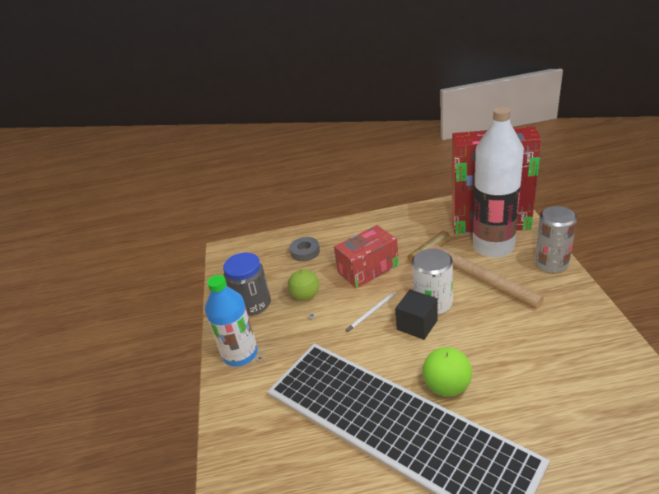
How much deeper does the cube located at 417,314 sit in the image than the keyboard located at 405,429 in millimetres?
136 mm
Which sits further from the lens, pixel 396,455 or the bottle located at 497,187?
The bottle located at 497,187
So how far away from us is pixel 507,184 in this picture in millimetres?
1060 mm
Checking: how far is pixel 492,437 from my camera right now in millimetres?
819 mm
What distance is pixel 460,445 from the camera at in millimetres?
816 mm
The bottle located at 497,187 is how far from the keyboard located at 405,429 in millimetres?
495 mm
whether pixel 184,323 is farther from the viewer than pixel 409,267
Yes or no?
Yes
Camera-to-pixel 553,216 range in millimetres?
1052 mm
